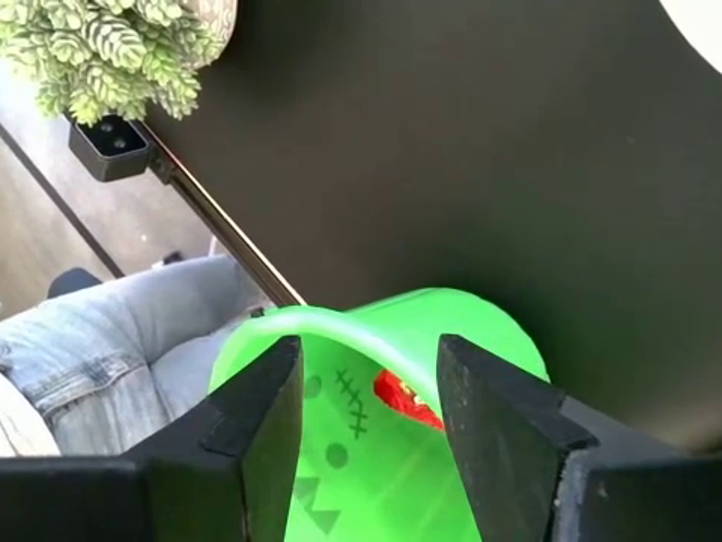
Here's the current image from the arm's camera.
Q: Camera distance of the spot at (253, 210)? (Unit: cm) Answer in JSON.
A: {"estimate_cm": 36}
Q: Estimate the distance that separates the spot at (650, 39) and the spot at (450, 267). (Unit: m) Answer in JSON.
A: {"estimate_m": 0.15}
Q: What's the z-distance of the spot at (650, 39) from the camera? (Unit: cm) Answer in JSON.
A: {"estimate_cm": 21}
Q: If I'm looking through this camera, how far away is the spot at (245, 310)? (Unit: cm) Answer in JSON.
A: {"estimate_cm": 102}
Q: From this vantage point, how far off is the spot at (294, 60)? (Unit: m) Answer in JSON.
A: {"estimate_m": 0.30}
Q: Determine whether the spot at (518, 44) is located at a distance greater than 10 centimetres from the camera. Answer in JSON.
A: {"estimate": true}
